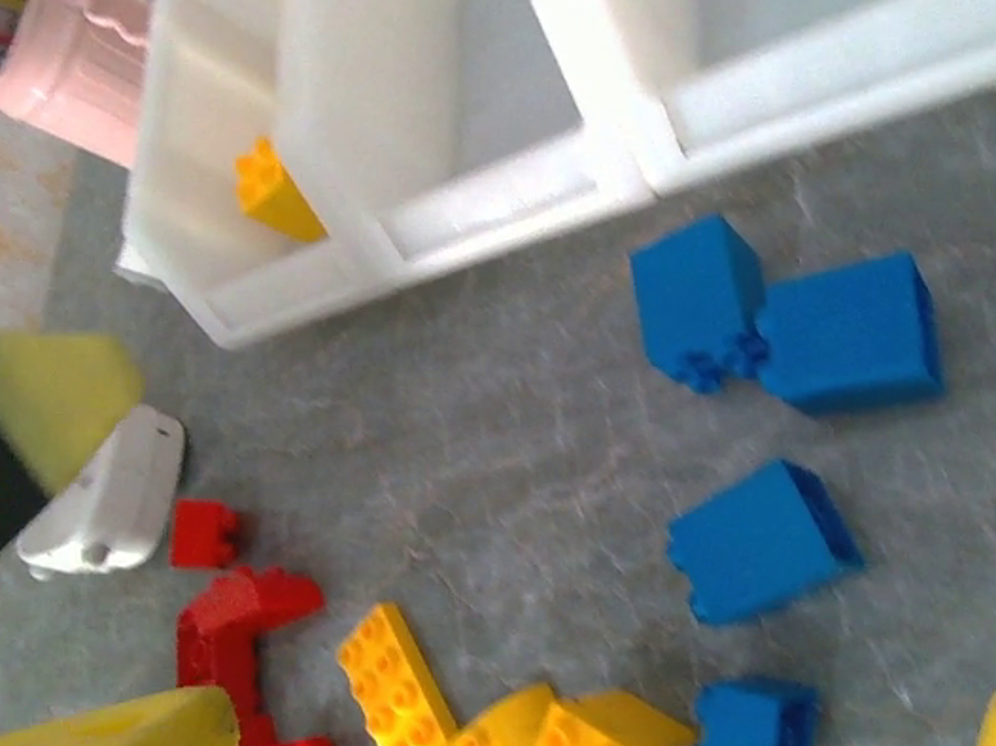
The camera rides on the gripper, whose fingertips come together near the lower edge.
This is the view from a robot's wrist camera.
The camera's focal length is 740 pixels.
Operator: Compute the distance along the gripper's forward axis from the finger tips to the blue bricks. (Unit: cm) Roughly is fine.
Robot: 9 centimeters.
Operator: The blue bricks, left or right of the fingertips, and how much (cm)? Roughly is fine.
Robot: Right: 4 centimeters.
